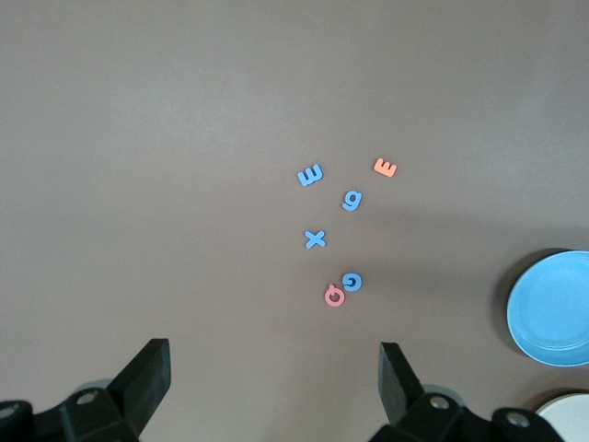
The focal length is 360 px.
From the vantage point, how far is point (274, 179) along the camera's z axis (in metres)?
0.590

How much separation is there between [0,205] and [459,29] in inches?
32.26

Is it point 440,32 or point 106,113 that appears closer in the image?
point 440,32

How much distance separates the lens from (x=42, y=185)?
0.615 m

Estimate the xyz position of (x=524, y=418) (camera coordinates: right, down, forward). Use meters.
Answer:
(0.061, 0.052, 0.095)

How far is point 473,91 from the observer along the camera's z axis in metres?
0.548

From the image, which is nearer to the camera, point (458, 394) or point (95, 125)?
point (95, 125)

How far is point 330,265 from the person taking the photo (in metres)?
0.608

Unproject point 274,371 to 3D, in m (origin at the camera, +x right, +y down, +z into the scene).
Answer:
(-0.041, 0.267, 0.647)

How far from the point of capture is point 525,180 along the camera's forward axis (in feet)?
1.854

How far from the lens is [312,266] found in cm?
61.0

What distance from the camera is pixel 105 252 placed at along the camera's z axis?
2.063 ft

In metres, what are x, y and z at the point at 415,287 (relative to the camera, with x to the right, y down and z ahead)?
(0.201, 0.107, 0.605)

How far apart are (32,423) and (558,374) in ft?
2.513

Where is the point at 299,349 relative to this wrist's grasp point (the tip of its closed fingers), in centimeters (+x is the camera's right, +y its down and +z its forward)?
(1.4, 16.0, 47.2)

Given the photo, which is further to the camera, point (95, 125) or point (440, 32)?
point (95, 125)

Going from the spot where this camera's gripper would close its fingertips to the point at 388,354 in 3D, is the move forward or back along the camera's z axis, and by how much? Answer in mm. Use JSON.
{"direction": "back", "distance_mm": 27}

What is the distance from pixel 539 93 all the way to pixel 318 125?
13.46 inches

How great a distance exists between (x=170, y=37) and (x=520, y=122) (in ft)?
1.857

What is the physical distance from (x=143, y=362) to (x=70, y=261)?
61.8 cm

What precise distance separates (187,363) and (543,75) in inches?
30.00

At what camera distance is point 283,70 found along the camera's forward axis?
560 millimetres

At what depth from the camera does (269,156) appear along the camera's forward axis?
1.915ft

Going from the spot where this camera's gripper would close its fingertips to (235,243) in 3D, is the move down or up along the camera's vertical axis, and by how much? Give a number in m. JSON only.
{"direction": "up", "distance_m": 0.030}

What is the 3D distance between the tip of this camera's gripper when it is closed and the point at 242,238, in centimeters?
45.5
